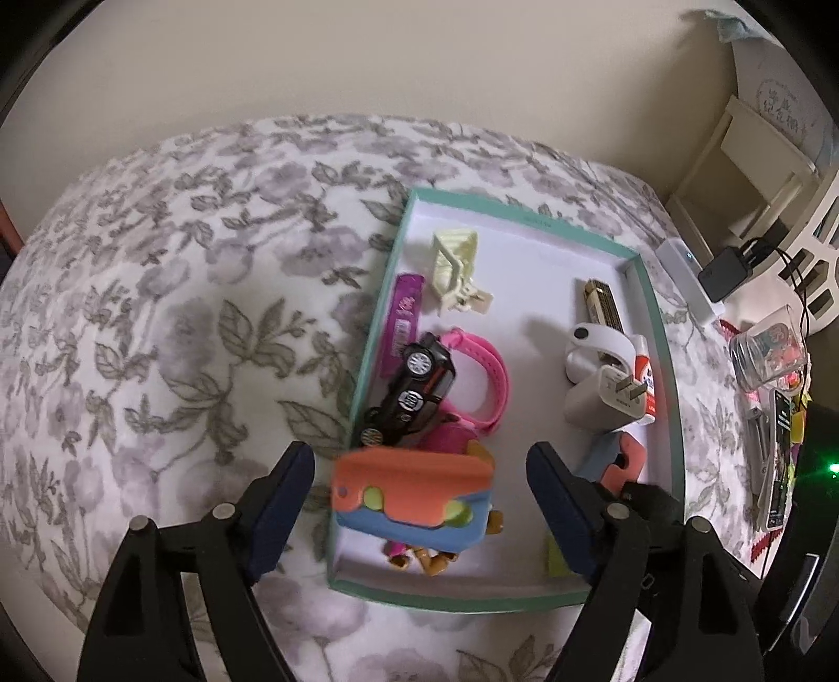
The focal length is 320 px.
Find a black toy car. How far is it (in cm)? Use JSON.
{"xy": [423, 380], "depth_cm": 15.4}
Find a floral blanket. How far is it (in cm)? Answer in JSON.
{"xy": [187, 306], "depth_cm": 21.2}
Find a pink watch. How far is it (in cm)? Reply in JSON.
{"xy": [459, 427], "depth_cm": 16.3}
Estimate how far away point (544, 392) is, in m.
0.210
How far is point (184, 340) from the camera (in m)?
0.199
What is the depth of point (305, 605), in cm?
13.8
